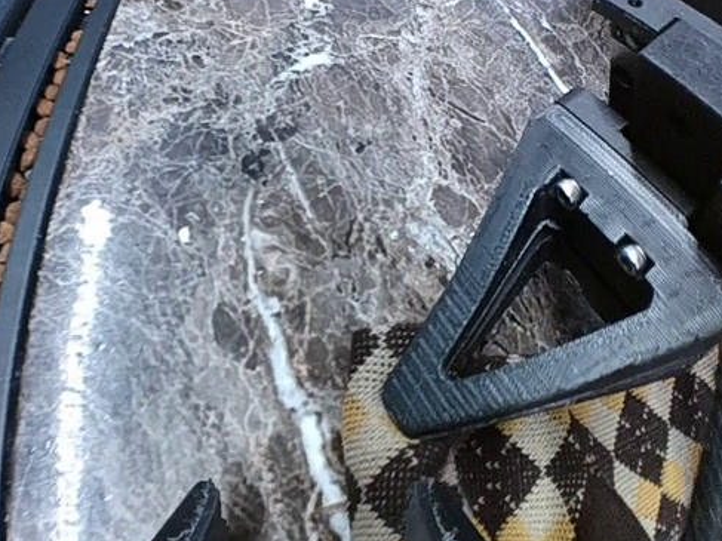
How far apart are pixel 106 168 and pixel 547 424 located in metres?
0.152

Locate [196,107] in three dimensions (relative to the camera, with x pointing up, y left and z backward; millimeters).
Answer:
(56, 56, -160)

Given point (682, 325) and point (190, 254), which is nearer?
point (682, 325)

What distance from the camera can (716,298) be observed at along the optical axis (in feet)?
0.266

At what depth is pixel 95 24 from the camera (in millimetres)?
167

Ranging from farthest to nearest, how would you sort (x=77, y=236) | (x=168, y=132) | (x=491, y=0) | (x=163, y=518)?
(x=491, y=0) > (x=168, y=132) > (x=77, y=236) > (x=163, y=518)

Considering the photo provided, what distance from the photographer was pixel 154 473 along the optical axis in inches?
4.30

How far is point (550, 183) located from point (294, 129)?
0.093 m

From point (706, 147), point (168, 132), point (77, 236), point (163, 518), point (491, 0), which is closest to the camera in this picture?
point (706, 147)

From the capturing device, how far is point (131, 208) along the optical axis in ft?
0.452

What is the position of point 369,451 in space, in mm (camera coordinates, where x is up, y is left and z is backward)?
(-41, -2, -111)

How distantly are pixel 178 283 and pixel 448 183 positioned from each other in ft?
0.318

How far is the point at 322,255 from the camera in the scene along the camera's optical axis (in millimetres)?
148

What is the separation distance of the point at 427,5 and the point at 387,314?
16.6 cm

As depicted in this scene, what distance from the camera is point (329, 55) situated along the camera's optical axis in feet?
0.621

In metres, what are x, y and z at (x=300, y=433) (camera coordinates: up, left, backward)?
(-0.041, 0.015, -0.124)

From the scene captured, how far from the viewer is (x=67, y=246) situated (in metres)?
0.127

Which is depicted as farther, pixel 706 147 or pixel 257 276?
pixel 257 276

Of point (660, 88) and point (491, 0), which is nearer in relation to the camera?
point (660, 88)

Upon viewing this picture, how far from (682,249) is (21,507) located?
157mm

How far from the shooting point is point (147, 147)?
14.8cm

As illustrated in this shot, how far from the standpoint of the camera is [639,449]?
0.141 m

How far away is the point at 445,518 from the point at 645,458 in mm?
100
